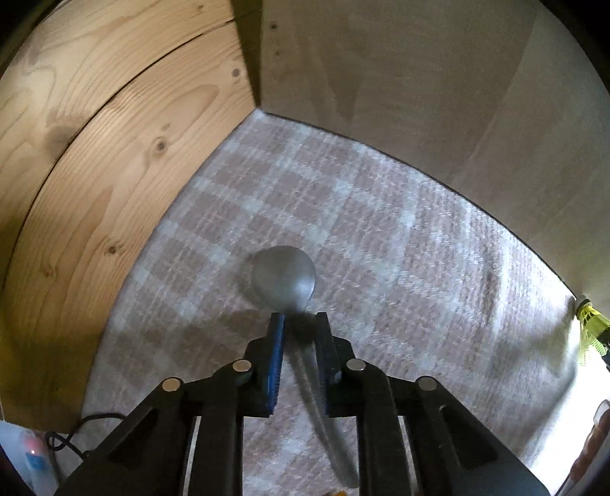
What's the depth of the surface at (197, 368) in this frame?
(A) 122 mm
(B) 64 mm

A

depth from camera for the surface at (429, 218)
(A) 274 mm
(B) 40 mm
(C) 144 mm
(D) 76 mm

C

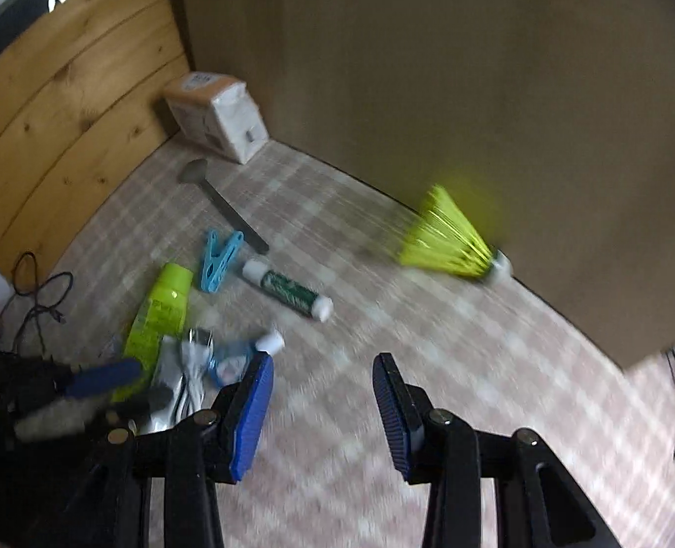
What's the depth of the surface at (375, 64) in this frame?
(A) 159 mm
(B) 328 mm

A

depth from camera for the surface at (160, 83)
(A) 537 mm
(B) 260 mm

B

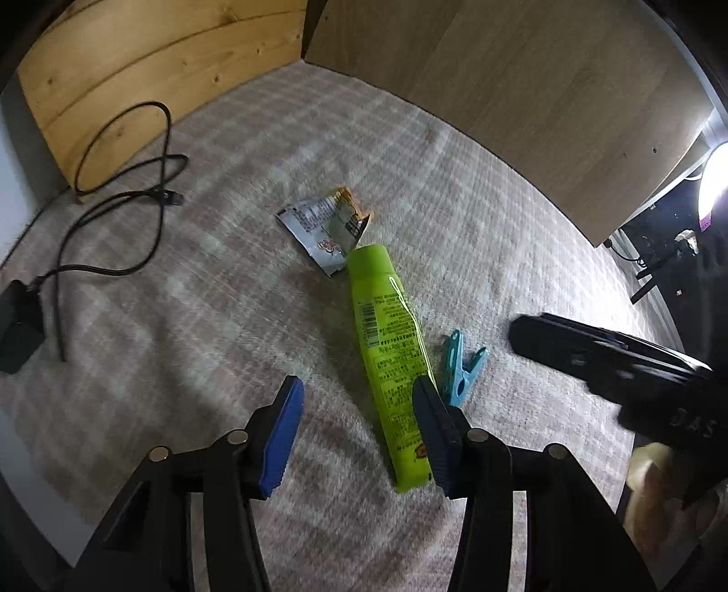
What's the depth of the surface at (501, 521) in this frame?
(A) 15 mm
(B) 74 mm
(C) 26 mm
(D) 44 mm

D

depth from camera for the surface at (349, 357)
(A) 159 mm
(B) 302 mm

A

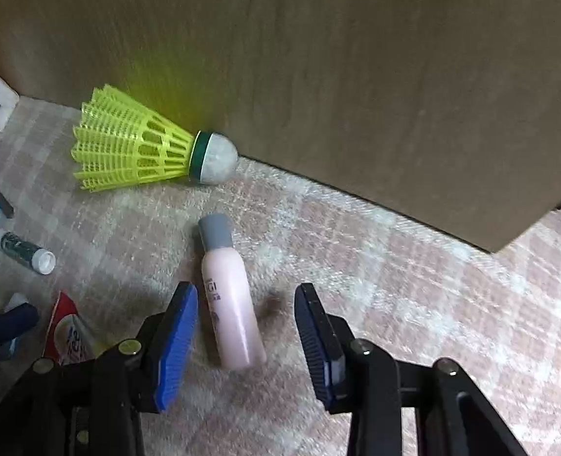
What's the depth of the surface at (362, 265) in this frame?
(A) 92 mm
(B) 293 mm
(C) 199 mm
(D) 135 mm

D

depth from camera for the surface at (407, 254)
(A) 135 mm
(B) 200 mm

A

